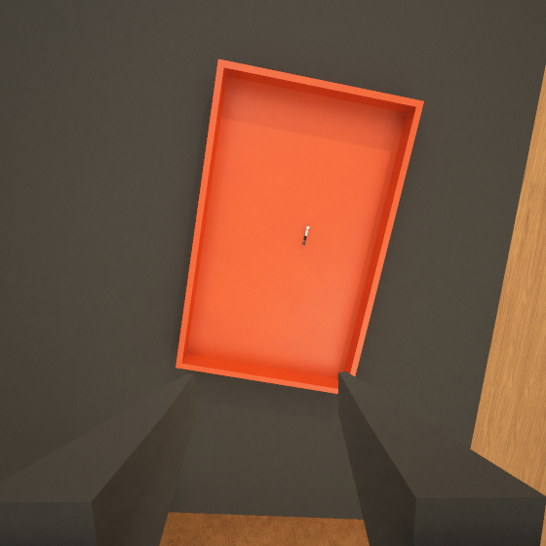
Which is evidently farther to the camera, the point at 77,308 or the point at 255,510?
the point at 255,510

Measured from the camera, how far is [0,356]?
0.39m

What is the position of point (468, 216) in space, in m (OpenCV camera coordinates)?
(0.198, -0.057, 0.360)

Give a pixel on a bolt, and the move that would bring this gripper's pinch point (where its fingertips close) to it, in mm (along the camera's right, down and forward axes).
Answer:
(305, 234), offset (35, -80, 229)

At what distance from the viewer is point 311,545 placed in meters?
0.58

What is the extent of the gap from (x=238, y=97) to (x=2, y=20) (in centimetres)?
22.0

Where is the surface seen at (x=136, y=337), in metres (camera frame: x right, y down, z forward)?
(-0.146, 0.070, 0.382)

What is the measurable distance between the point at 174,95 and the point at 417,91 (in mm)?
229

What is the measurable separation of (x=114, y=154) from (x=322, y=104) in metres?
0.20

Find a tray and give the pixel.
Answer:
(262, 214)

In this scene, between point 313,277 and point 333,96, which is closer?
point 333,96

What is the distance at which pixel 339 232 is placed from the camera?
14.11 inches

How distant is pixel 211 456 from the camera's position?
41.3cm

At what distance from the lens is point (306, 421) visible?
405 millimetres

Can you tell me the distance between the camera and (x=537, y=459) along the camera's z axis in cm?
116.8

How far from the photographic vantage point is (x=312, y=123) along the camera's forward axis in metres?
0.34

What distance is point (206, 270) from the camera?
36.5cm

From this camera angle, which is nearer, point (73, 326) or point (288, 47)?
point (288, 47)

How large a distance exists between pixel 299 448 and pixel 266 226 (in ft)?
0.85
